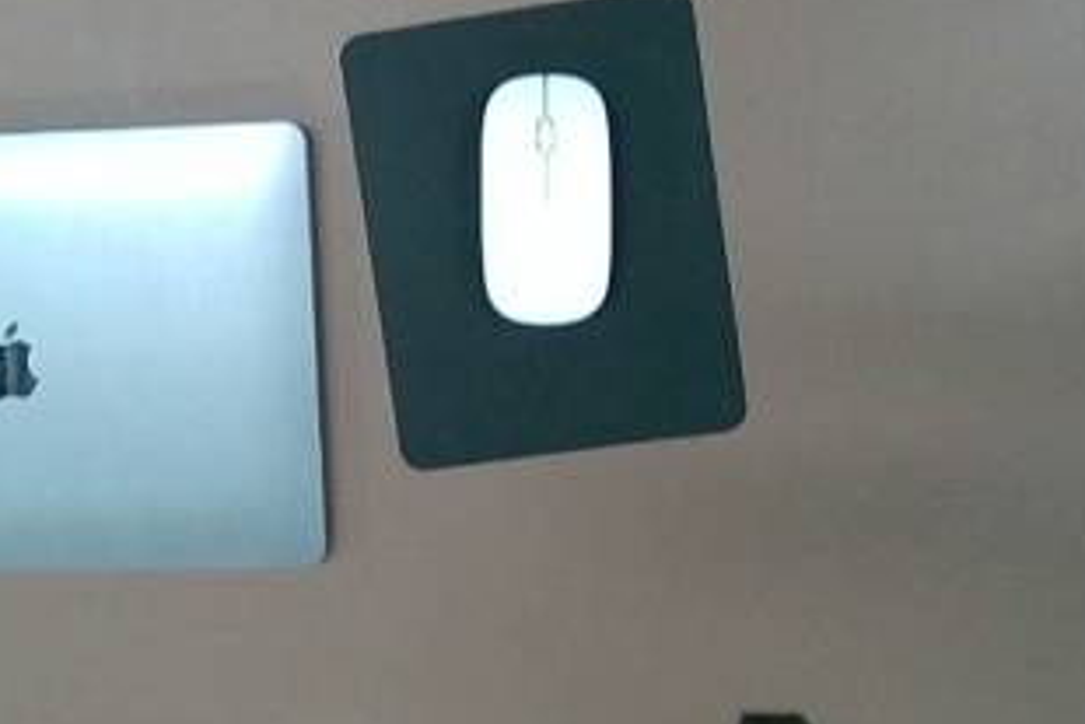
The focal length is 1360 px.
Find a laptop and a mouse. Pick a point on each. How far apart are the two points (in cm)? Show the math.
Laptop: pixel (26, 351), depth ≈ 65.1 cm
Mouse: pixel (544, 131), depth ≈ 61.2 cm
Difference across the image ≈ 26.5 cm
Depth difference = 65.1 − 61.2 = 3.9 cm
Straight-line distance = √(difference across the image² + depth difference²) = √(26.5² + 3.9²) = 26.8 cm
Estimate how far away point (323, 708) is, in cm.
66.3
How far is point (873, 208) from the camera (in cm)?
62.2
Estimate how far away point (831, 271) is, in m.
0.626
